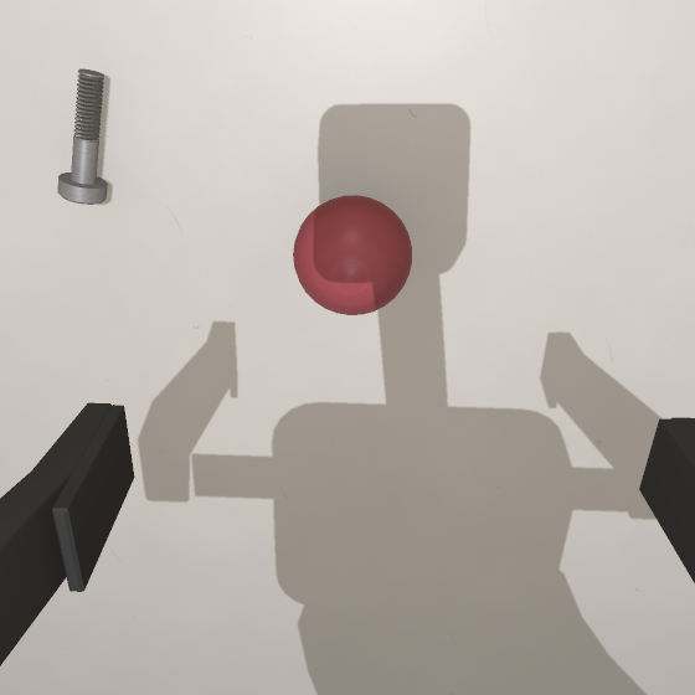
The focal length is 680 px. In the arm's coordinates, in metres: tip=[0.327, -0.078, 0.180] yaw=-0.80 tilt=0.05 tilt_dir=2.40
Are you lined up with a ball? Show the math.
Ball: pixel (353, 255)
Going straight down, the gripper lands at: (387, 270)
Offset right in the picture ≈ -0.010 m
Offset up in the picture ≈ 0.006 m
Picture right, in the arm's axes = (cos(yaw), sin(yaw)) = (cos(-0.80), sin(-0.80)) = (0.697, -0.717)
Picture up, in the arm's axes = (-sin(yaw), cos(yaw)) = (0.717, 0.697)
Move = offset right · picture right + offset up · picture up = -0.010 · (0.697, -0.717) + 0.006 · (0.717, 0.697) = (-0.003, 0.011) m
Goal = tip + move = (0.327, -0.078) + (-0.003, 0.011) = (0.324, -0.067) m
Distance to move = √((-0.003)² + 0.011²) = 0.011 m
Lined up (within 0.02 m)? 0.011 < 0.02, so yes
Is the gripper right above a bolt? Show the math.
Bolt: pixel (86, 144)
Going straight down, the gripper lands at: (387, 270)
Offset right in the picture ≈ -0.097 m
Offset up in the picture ≈ 0.030 m
Picture right, in the arm's axes = (cos(yaw), sin(yaw)) = (cos(-0.80), sin(-0.80)) = (0.697, -0.717)
Picture up, in the arm's axes = (-sin(yaw), cos(yaw)) = (0.717, 0.697)
Move = offset right · picture right + offset up · picture up = -0.097 · (0.697, -0.717) + 0.030 · (0.717, 0.697) = (-0.046, 0.090) m
Goal = tip + move = (0.327, -0.078) + (-0.046, 0.090) = (0.281, 0.012) m
Distance to move = √((-0.046)² + 0.090²) = 0.101 m
Lined up (within 0.02 m)? 0.101 ≥ 0.02, so no
